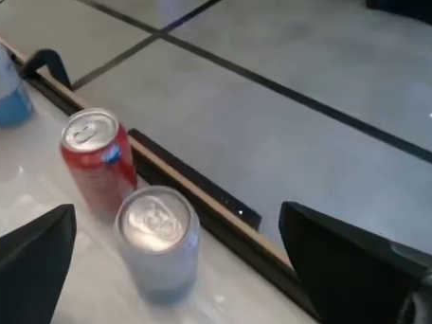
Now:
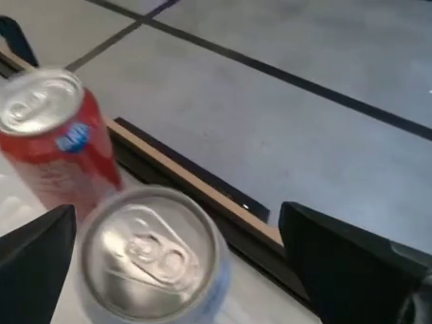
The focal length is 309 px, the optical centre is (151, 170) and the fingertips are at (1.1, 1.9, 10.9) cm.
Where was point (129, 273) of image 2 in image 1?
[143, 232]
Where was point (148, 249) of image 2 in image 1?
[154, 220]
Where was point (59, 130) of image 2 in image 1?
[103, 149]
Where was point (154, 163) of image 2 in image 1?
[159, 170]
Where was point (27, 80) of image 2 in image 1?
[81, 114]
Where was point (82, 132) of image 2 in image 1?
[116, 151]
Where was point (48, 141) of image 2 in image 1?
[96, 156]
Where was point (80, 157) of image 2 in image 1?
[113, 167]
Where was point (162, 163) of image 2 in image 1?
[165, 171]
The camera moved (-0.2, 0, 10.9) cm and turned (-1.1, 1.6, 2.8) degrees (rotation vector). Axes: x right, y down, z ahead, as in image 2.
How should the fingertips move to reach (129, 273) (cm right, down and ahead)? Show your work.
In image 1: (143, 232)
Lens distortion: small
Without the rotation = (143, 232) rotated by (1.1, -1.6, -2.8) degrees = (137, 226)
Parallax in y = 226 - 273 = -47 px
Pixels from centre = 226 - 170 = 56 px
Depth = (focal length * move down - pixels from centre * move ahead) / parallax = (309 * 0 - 56 * 10.9) / (-47) = (0 - 610.4) / (-47) = -610.4 / (-47) = 13.0 cm
Right of the camera = (x - centre x) * depth / focal length = (129 - 151) * 13.0 / 309 = -0.9 cm
Down from the camera = (y - centre y) * depth / focal length = (273 - 170) * 13.0 / 309 = 4.3 cm
From the fingertips = (right, down, depth) - fingertips = (-0.9, 4.3, 13.0) - (1.1, 1.9, 10.9) = (-2.0, 2.4, 2.1) cm
Between the fingers? no
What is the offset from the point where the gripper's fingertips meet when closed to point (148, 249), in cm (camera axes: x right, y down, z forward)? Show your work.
In image 1: (154, 220)
Lens distortion: small
Without the rotation = (154, 220) rotated by (1.1, -1.6, -2.8) degrees = (148, 214)
Parallax in y = 214 - 249 = -35 px
Pixels from centre = 214 - 170 = 44 px
Depth = (focal length * move down - pixels from centre * move ahead) / parallax = (309 * 0 - 44 * 10.9) / (-35) = (0 - 479.6) / (-35) = -479.6 / (-35) = 13.7 cm
Right of the camera = (x - centre x) * depth / focal length = (148 - 151) * 13.7 / 309 = -0.1 cm
Down from the camera = (y - centre y) * depth / focal length = (249 - 170) * 13.7 / 309 = 3.5 cm
From the fingertips = (right, down, depth) - fingertips = (-0.1, 3.5, 13.7) - (1.1, 1.9, 10.9) = (-1.2, 1.6, 2.8) cm
Between the fingers? no
